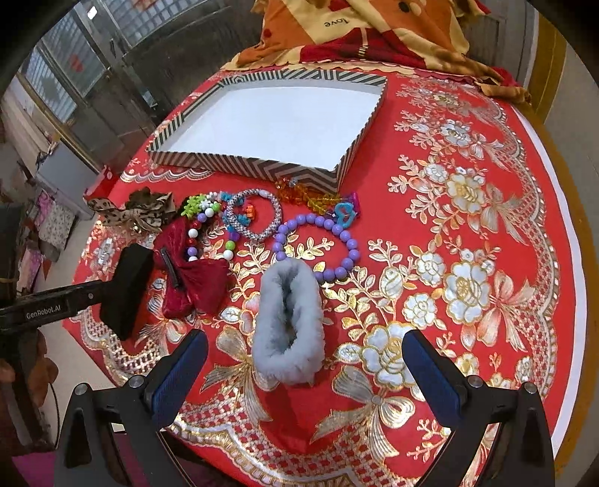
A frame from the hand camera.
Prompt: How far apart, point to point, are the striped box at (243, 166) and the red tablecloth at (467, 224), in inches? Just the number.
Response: 9.2

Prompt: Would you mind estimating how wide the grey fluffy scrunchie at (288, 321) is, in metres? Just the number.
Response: 0.041

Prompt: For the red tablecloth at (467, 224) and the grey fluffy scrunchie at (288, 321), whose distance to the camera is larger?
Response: red tablecloth

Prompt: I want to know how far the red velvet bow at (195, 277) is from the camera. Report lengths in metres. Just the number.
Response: 0.188

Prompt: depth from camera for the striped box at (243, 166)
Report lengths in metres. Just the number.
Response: 0.223

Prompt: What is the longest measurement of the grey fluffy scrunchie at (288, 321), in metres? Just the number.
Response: 0.082

